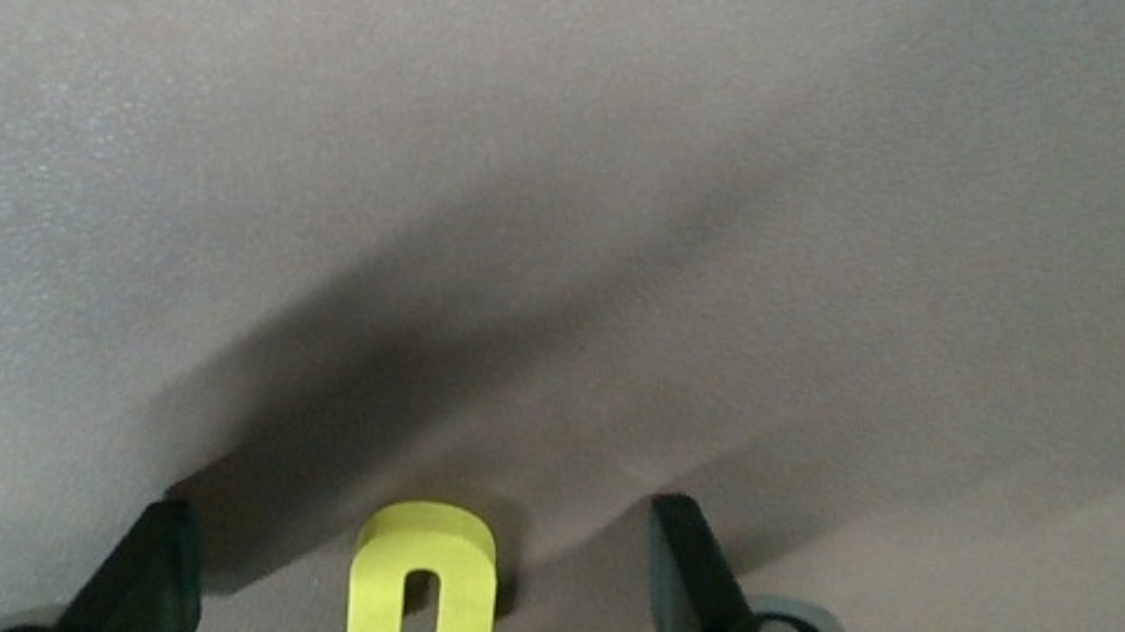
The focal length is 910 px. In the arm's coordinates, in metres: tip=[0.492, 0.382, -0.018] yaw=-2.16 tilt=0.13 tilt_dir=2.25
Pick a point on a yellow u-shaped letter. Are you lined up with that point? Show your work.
Yellow u-shaped letter: pixel (409, 539)
Spot straight below the gripper: (424, 522)
Gap right in the picture ≈ 0.000 m
Gap up in the picture ≈ 0.011 m
Picture right, in the arm's axes = (cos(yaw), sin(yaw)) = (cos(-2.16), sin(-2.16)) = (-0.556, -0.831)
Picture up, in the arm's axes = (-sin(yaw), cos(yaw)) = (0.831, -0.556)
Move = gap right × picture right + gap up × picture up = 0.000 × (-0.556, -0.831) + 0.011 × (0.831, -0.556) = (0.009, -0.006) m
New position = tip + move = (0.492, 0.382) + (0.009, -0.006) = (0.501, 0.376) m
Distance to move = √(0.009² + (-0.006)²) = 0.011 m
Lined up (within 0.02 m)? 0.011 < 0.02, so yes
